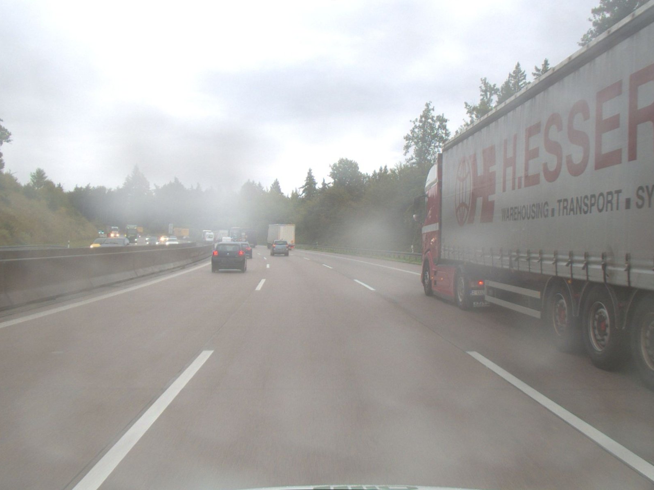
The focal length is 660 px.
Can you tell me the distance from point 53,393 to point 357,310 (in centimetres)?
869

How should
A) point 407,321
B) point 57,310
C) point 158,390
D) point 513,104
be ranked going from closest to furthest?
point 158,390 < point 513,104 < point 407,321 < point 57,310

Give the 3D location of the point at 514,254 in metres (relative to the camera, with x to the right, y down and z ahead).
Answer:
(3.30, 0.16, 11.59)

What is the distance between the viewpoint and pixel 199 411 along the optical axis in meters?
5.98

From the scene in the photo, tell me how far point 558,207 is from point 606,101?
185cm

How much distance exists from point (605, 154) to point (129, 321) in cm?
860

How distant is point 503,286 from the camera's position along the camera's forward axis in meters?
14.1

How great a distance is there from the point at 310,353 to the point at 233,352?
3.51 feet

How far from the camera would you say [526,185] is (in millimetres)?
10933

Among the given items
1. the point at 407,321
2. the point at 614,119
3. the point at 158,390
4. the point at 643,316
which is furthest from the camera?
the point at 407,321

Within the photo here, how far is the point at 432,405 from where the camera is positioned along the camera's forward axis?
6.26 meters

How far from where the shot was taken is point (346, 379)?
291 inches

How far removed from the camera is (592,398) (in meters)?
6.68

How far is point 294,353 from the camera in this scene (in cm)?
920

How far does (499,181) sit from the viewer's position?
1263 cm

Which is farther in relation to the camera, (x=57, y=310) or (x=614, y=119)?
(x=57, y=310)

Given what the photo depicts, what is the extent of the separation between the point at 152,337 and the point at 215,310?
14.2 ft

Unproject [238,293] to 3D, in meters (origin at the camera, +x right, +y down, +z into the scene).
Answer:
(-2.60, 1.35, 19.36)

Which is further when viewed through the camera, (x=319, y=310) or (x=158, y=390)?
(x=319, y=310)

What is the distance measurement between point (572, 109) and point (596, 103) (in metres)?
0.70

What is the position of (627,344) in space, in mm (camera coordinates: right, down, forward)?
(3513, 1103, 7693)

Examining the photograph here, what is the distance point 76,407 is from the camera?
242 inches
